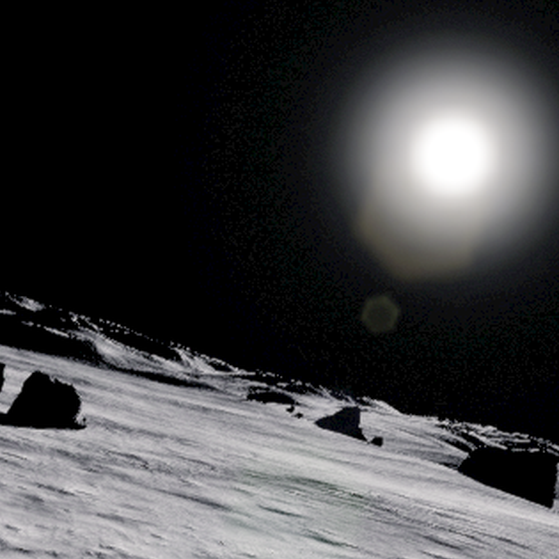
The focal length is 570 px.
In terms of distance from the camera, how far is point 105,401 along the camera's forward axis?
52084 millimetres

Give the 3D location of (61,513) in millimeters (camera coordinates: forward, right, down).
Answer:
(10020, -3723, 4177)

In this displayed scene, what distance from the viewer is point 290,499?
16.9 metres

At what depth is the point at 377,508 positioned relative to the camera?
18713 millimetres

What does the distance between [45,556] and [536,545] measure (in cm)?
1681

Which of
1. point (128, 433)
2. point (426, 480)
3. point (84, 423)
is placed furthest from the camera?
point (426, 480)

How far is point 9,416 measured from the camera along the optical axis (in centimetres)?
2479

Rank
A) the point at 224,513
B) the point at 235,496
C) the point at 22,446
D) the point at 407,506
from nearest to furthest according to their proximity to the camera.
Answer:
the point at 224,513 < the point at 235,496 < the point at 22,446 < the point at 407,506

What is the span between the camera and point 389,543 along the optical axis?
12.8 meters

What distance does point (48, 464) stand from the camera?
14.9 meters

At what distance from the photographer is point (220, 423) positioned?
60052 millimetres

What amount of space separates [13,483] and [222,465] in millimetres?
12512

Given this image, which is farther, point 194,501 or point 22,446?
point 22,446

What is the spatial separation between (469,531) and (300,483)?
6991mm

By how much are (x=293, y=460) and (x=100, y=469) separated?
20461mm

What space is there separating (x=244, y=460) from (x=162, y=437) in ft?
23.2

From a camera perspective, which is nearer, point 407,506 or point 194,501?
point 194,501

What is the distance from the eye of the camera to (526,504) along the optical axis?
1628 inches

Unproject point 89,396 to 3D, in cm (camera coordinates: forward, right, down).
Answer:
(5399, -1694, 1139)

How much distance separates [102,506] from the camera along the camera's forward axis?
11185 millimetres

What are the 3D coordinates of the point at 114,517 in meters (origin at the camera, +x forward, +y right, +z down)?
(10.52, -2.99, 4.50)

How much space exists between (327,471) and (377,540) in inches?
732

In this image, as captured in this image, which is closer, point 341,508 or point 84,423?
point 341,508
